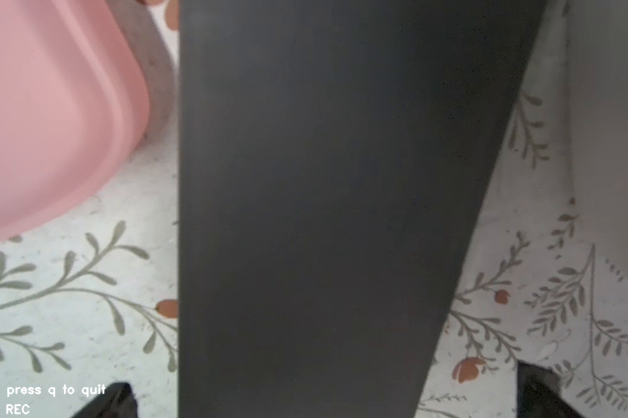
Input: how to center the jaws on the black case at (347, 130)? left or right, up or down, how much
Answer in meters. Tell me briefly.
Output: 0.004 m right and 0.061 m up to line up with the black case at (347, 130).
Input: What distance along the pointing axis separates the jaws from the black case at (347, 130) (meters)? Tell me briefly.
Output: Estimated 0.013 m.
